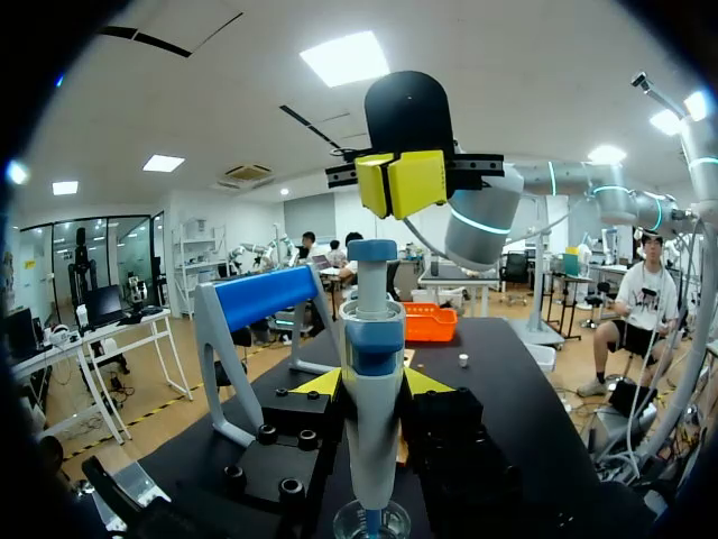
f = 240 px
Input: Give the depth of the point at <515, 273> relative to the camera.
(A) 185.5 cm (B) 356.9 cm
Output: B
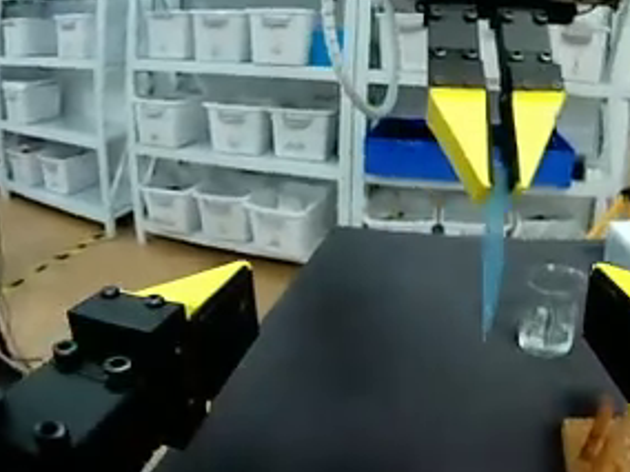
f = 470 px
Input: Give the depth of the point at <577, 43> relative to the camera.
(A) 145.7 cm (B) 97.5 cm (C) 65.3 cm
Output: A
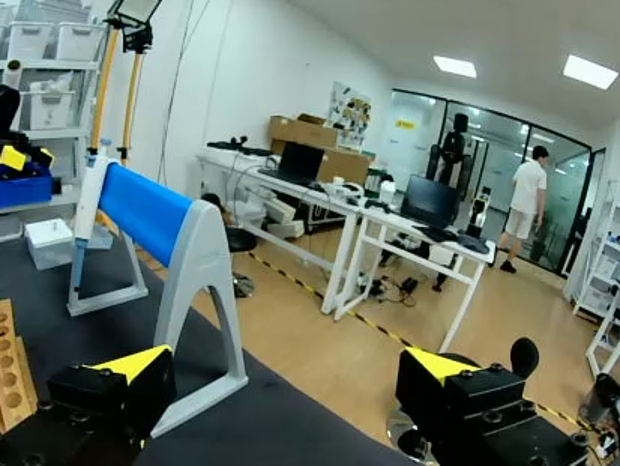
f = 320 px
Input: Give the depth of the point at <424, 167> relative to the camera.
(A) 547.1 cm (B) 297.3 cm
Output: A
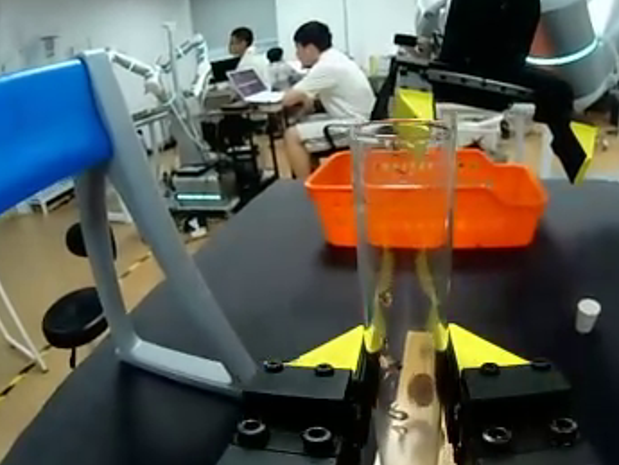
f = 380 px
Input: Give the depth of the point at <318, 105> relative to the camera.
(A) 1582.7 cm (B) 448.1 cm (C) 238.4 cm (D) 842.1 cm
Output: C
